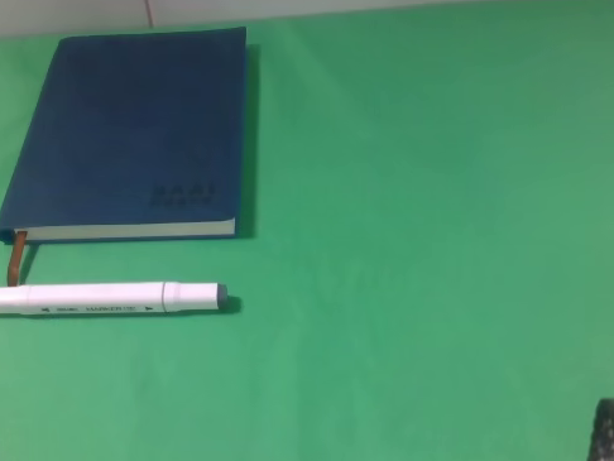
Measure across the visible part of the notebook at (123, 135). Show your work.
Physical span ≈ 15.8 cm
Edge pixels: (25, 138), (242, 132)
Span in the image = √((242 − 25)² + (138 − 132)²) = 217 px
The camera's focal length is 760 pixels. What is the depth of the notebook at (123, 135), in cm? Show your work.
Depth = focal length × physical span ÷ span in the image = 760 × 15.8 ÷ 217 = 55.3 cm
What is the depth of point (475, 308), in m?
0.442
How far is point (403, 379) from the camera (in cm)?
41.3
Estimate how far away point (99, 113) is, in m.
0.567
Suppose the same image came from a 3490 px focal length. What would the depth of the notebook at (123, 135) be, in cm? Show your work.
Depth = focal length × physical span ÷ span in the image = 3490 × 15.8 ÷ 217 = 254.1 cm
